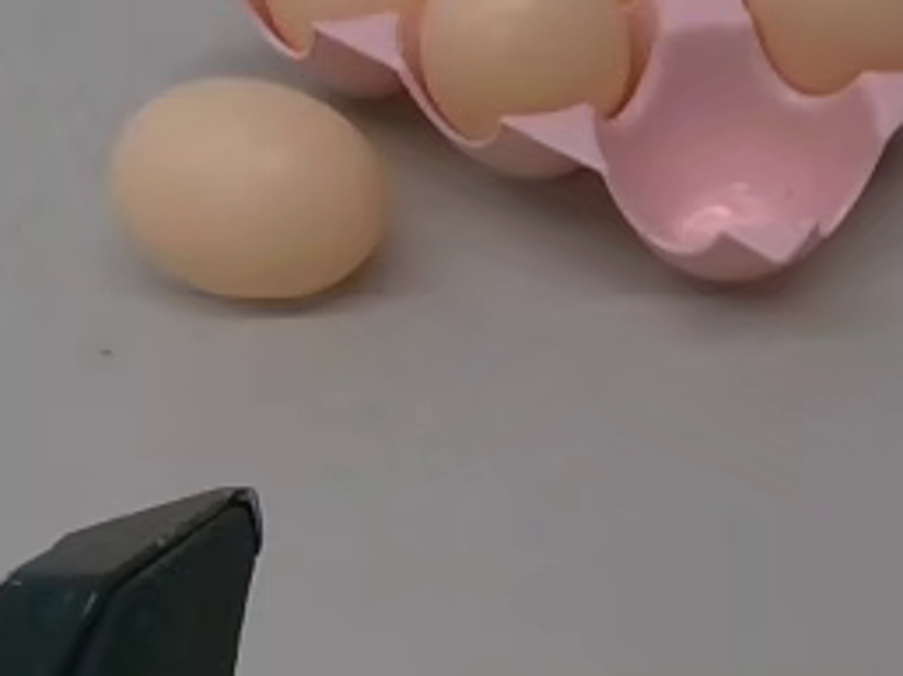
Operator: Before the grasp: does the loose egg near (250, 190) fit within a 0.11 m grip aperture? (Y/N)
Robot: Y
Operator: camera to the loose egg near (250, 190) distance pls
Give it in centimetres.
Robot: Somewhere near 22.6 cm.
